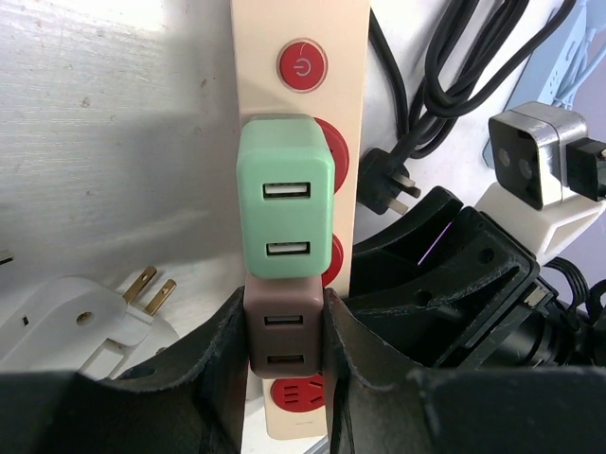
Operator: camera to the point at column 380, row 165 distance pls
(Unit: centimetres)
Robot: 23.3 centimeters
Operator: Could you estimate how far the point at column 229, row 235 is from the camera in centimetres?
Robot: 18.3 centimeters
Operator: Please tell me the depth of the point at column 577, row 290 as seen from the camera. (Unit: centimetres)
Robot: 19.9 centimeters
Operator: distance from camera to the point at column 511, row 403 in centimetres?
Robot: 3.2 centimeters
